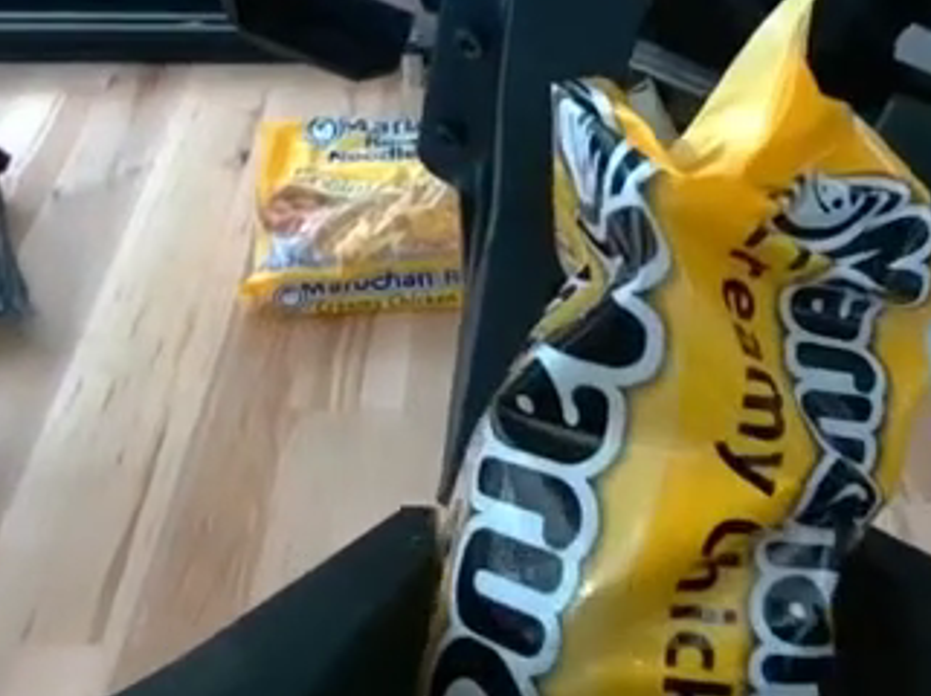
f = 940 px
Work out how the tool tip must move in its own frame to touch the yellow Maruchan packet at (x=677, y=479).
right 0.1 centimeters, up 2.1 centimeters, back 2.4 centimeters
